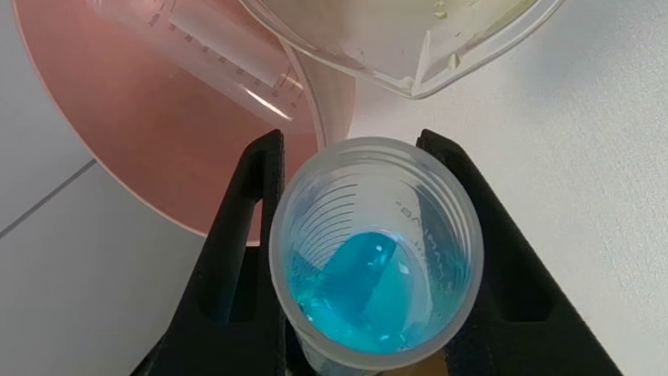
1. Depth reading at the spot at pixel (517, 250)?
approximately 8.8 cm
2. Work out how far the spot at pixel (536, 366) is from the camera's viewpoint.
approximately 7.2 cm
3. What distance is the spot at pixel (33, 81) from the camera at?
approximately 32.2 cm
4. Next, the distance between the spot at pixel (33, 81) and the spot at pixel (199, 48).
approximately 15.4 cm
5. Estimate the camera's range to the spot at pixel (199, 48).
approximately 23.0 cm
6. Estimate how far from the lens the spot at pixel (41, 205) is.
approximately 37.6 cm
